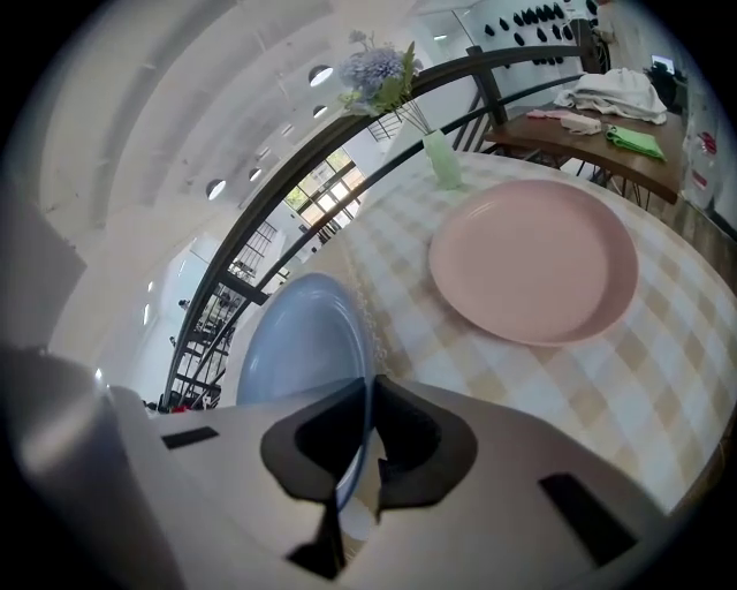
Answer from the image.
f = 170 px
Pixel column 480, row 183 is at a depth of 283mm.
As far as I can tell, pixel column 365, row 134 is 4957mm from the camera.
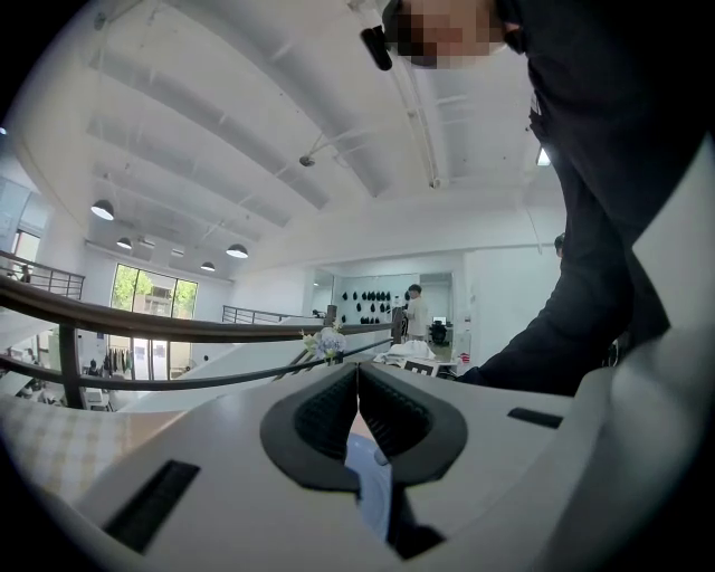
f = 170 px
Pixel column 399, row 178 is at a depth of 2873mm.
As far as I can tell, pixel column 427, row 288 is 4983mm from the camera.
